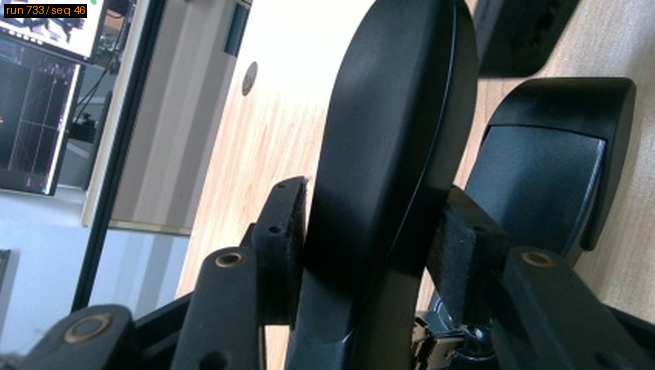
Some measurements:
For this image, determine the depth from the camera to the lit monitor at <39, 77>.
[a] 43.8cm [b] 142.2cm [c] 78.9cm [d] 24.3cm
[b]
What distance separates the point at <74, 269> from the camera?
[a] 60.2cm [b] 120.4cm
[b]
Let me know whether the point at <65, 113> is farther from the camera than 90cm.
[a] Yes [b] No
[a]
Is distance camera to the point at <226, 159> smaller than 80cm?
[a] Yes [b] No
[a]
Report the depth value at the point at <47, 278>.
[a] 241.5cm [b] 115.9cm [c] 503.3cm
[b]
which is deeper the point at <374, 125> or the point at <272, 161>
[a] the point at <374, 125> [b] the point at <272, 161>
[b]
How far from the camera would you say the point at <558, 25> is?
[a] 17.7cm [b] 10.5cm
[b]
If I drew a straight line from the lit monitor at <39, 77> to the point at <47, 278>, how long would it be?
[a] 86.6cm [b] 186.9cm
[a]
